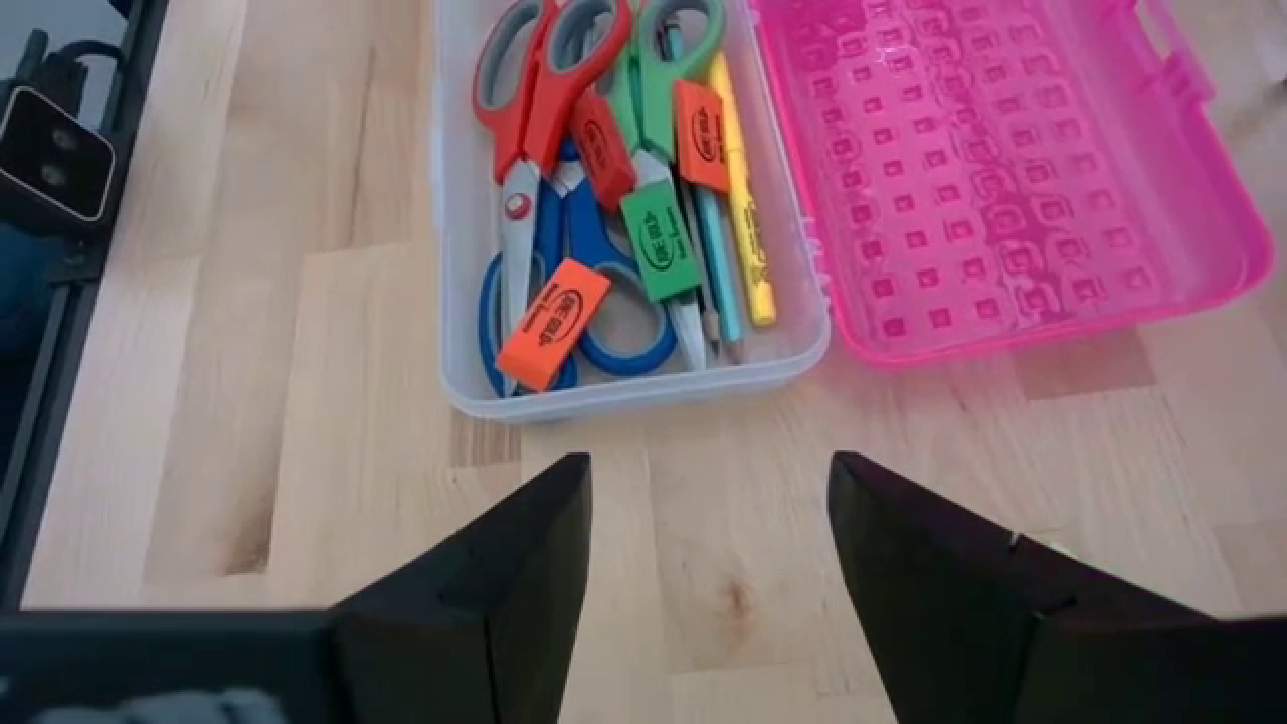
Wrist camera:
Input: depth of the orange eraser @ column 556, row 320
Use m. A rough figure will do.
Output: 0.23 m.
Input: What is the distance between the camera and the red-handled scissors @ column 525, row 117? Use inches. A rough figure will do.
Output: 11 in.
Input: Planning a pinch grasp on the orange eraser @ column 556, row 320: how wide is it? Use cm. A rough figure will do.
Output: 2 cm.
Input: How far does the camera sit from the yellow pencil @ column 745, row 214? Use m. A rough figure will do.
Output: 0.26 m.
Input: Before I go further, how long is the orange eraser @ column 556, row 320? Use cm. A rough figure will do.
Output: 5 cm.
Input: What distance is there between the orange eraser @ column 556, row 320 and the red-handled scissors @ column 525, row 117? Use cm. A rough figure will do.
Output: 10 cm.
